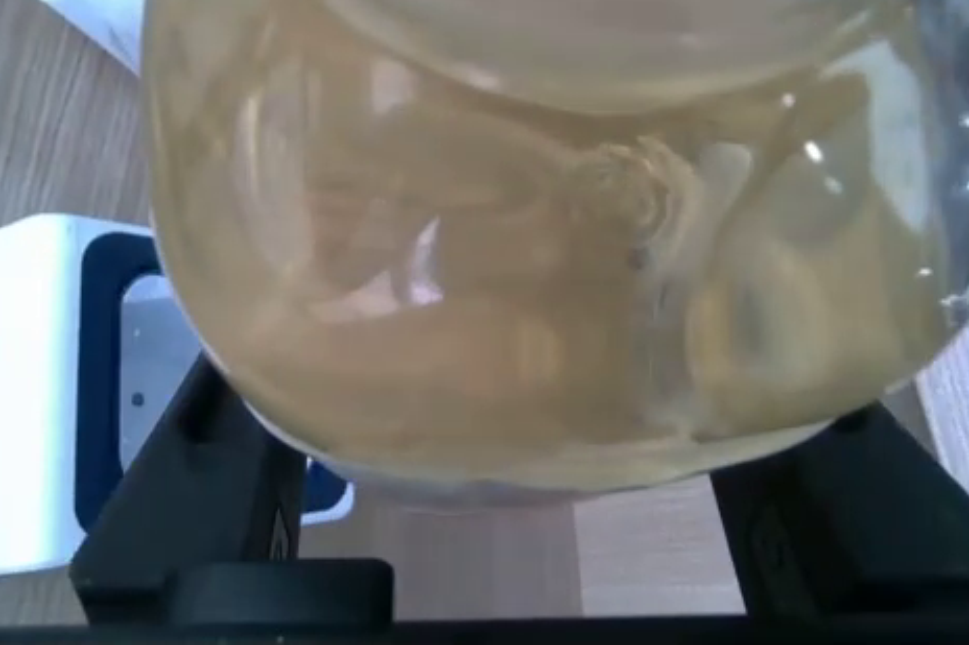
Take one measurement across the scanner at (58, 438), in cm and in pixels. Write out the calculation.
True size ≈ 9.2 cm
Edges: (46, 569), (79, 218)
Apparent size = √((79 − 46)² + (569 − 218)²) = 353 px
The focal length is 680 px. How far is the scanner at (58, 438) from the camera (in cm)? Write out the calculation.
Depth = focal length × true size / apparent size = 680 × 9.2 / 353 = 17.7 cm
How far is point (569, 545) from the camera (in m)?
0.454
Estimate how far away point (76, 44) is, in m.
0.271
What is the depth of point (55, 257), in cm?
18.7
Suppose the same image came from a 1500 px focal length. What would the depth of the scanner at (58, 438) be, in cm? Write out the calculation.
Depth = focal length × true size / apparent size = 1500 × 9.2 / 353 = 39.1 cm
